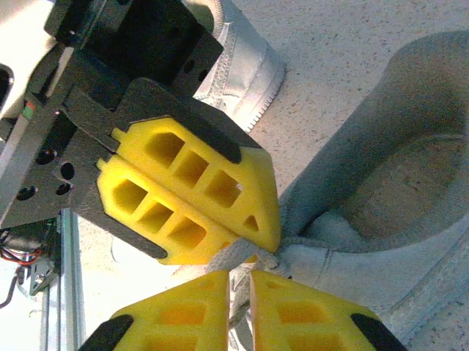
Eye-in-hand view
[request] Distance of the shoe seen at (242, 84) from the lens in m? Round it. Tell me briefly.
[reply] Depth: 0.27 m.
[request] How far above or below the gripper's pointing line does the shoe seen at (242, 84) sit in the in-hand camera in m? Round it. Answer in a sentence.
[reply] Jog 0.03 m up.
